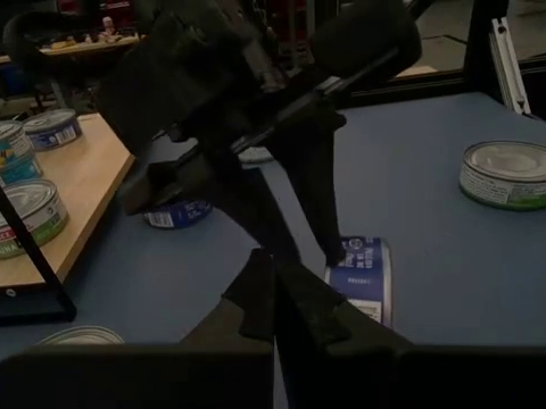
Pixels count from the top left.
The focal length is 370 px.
Of the point at (34, 336) and the point at (158, 59), nearest the camera position is the point at (158, 59).
Of the point at (257, 94) and the point at (367, 181), nearest the camera position is the point at (257, 94).
Of the point at (387, 78) and the point at (474, 308), nearest the camera position is the point at (387, 78).
In the real scene, the point at (158, 59) and the point at (257, 94) are separated by 2.1 in, point to point.
From where the picture was taken, the point at (462, 148) is about 18.3 in away.
As the crow flies, the point at (387, 78) to the point at (34, 336) is 12.5 in.
